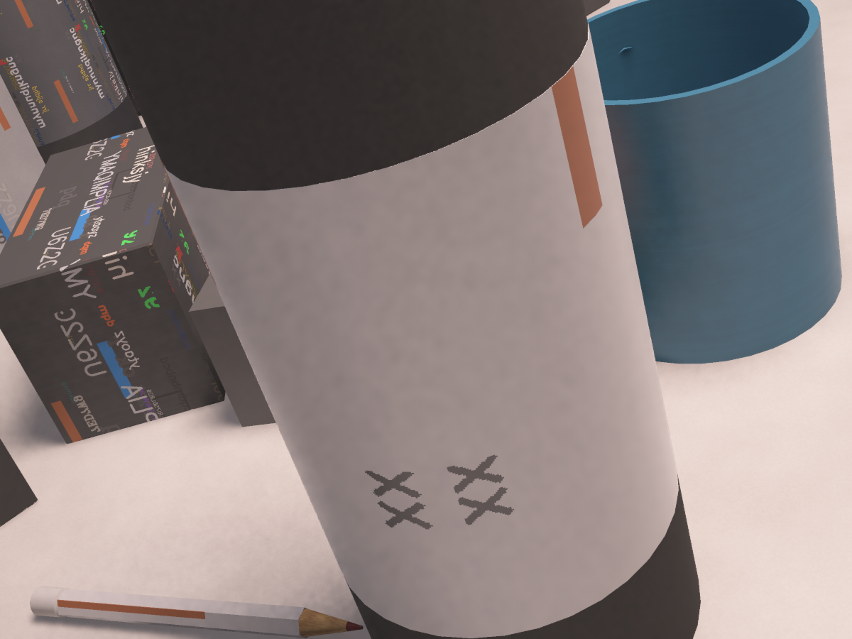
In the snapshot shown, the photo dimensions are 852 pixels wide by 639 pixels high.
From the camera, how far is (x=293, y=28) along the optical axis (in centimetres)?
17.3

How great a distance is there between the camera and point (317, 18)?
17.2 centimetres

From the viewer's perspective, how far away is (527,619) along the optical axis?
24.4cm

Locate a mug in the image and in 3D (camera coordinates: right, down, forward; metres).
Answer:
(723, 170), at (0.088, -0.044, 0.331)

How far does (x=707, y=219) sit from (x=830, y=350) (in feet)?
0.205

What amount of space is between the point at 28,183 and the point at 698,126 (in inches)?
14.83

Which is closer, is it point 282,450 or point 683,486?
point 683,486

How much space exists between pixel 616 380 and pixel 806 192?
150 mm

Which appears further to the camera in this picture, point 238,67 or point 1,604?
point 1,604

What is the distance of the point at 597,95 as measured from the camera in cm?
21.3

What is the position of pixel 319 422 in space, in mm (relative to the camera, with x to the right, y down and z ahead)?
(-21, 21, 224)

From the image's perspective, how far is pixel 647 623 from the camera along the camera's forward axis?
10.26 inches

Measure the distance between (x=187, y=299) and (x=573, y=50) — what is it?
0.249 meters

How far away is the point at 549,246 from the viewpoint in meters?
0.205

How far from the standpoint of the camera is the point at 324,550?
34.5 cm

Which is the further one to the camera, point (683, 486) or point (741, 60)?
point (741, 60)

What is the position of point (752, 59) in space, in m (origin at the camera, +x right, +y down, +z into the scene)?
(0.113, -0.090, 0.389)

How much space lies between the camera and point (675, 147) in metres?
0.328
